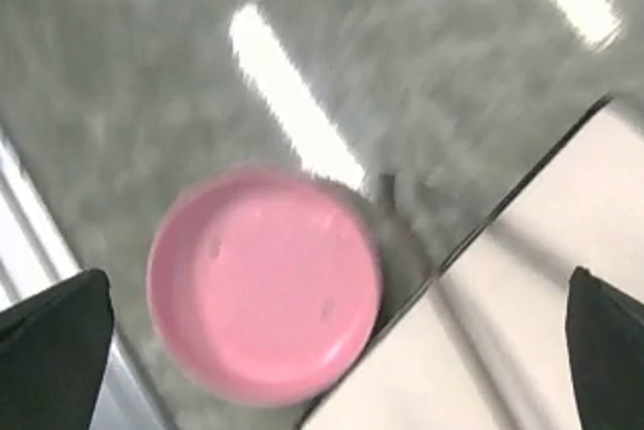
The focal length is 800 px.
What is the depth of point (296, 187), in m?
0.377
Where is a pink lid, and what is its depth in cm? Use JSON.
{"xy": [262, 287], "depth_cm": 40.1}
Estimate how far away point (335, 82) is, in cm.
39.8
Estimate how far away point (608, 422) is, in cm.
12.1
